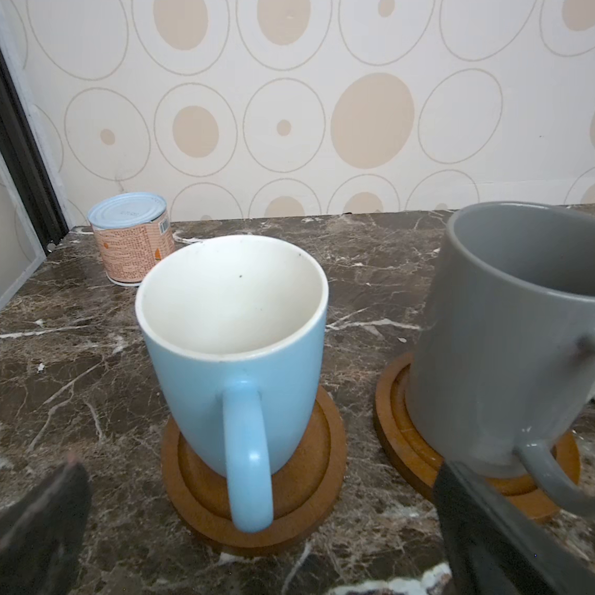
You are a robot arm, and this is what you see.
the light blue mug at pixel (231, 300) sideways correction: Left: 2 cm
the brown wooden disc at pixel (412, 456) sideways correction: Right: 8 cm
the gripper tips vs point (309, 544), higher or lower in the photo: Higher
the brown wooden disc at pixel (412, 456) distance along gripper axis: 7 cm
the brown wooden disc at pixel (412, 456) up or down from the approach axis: Down
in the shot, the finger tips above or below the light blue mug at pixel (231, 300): Below
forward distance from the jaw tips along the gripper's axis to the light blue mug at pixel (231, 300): 11 cm
